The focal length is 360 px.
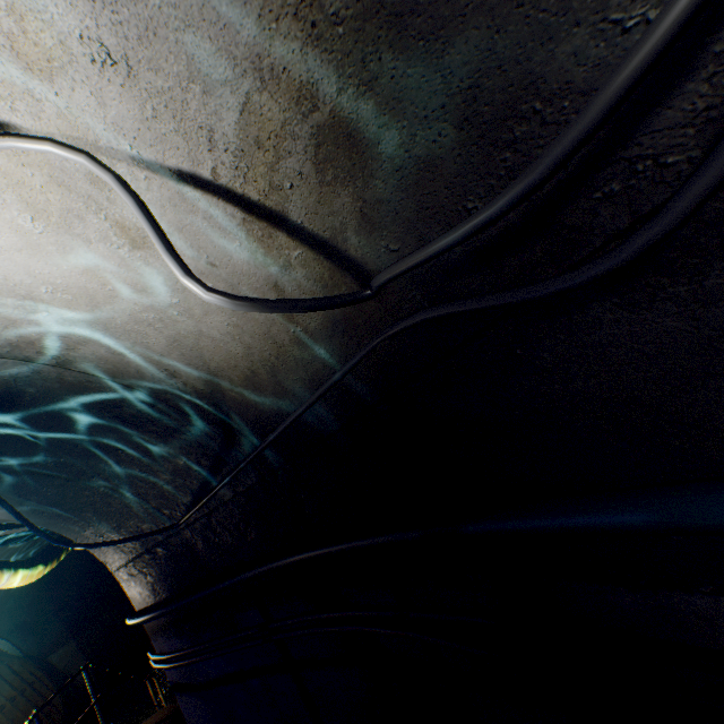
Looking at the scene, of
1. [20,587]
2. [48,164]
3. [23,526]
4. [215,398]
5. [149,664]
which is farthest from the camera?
[149,664]

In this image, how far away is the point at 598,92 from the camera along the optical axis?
0.54 metres

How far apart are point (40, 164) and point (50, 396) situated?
2.01 metres

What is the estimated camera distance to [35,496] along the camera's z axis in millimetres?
3646

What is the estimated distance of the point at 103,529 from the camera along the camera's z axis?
3.88 m

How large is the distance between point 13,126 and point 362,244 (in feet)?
3.79

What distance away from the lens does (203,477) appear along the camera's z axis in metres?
3.08

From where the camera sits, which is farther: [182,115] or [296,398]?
[296,398]

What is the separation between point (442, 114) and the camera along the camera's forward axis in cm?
81

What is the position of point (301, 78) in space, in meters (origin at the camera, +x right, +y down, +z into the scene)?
(-0.15, -0.68, 0.87)

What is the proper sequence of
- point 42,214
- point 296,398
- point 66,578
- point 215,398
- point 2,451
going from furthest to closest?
point 66,578 > point 2,451 > point 215,398 > point 296,398 > point 42,214

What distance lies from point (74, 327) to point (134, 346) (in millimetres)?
306

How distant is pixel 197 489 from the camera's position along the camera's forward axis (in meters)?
3.18

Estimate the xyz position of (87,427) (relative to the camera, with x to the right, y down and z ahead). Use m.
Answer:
(-2.21, 0.52, 2.92)

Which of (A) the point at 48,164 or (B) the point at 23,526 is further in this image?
(B) the point at 23,526

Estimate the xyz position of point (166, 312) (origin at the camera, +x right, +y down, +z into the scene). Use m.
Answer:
(-1.00, -0.25, 1.86)

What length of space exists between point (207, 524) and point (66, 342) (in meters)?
2.01

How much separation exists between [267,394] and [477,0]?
1.85 metres

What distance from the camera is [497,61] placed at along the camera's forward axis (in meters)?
0.70

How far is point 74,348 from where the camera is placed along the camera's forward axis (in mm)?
2217

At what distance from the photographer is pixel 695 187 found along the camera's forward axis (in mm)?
552

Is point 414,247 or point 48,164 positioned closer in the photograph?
point 414,247

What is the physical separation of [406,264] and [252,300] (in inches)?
18.8
